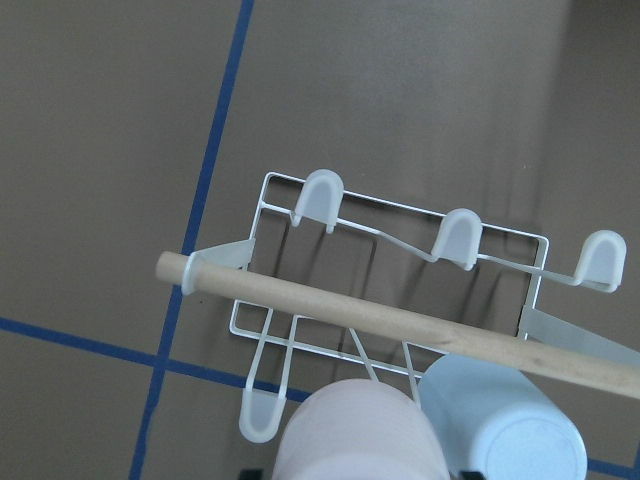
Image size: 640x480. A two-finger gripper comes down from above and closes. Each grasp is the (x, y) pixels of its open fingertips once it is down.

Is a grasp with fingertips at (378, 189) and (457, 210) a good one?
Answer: No

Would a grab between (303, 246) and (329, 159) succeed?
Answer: Yes

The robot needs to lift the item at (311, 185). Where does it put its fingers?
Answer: [[281, 193], [359, 214]]

